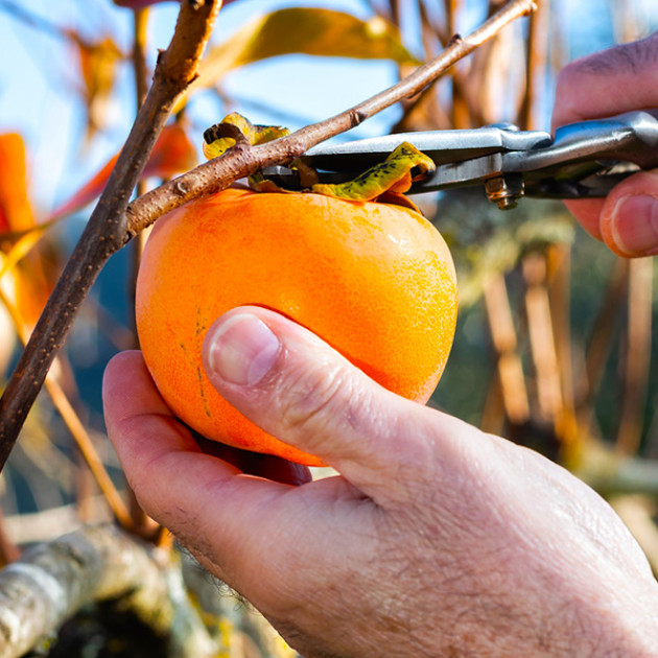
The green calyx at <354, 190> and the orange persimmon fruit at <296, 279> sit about 1.2 inches from each other.
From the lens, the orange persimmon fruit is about 9.7 inches away.
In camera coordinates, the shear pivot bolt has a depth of 12.2 inches.
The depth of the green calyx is 10.2 inches.
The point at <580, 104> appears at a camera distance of 15.8 inches.
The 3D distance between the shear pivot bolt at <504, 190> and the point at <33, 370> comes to 6.0 inches.
